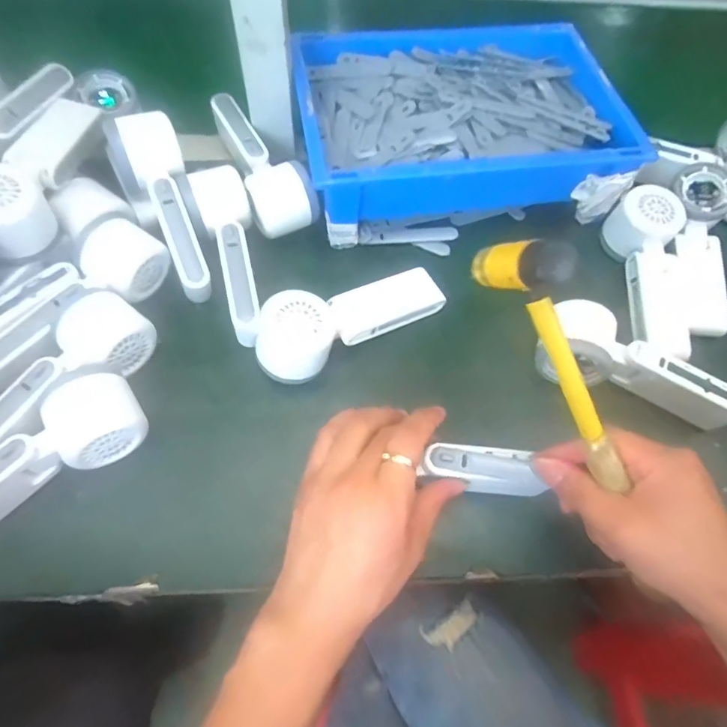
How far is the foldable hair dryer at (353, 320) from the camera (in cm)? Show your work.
Edge pixels: (256, 358), (425, 270)
Actual span ≈ 15.8 cm
Span in pixels = sqrt((425 - 256)^2 + (358 - 270)^2) = 191 px
Focal length ≈ 500 px
Distance = focal length * actual span / span in pixels = 500 * 15.8 / 191 = 41.4 cm
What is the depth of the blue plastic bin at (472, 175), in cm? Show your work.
Edge pixels: (306, 153), (641, 125)
Actual span ≈ 34.1 cm
Span in pixels = sqrt((641 - 306)^2 + (153 - 125)^2) = 336 px
Distance = focal length * actual span / span in pixels = 500 * 34.1 / 336 = 50.7 cm
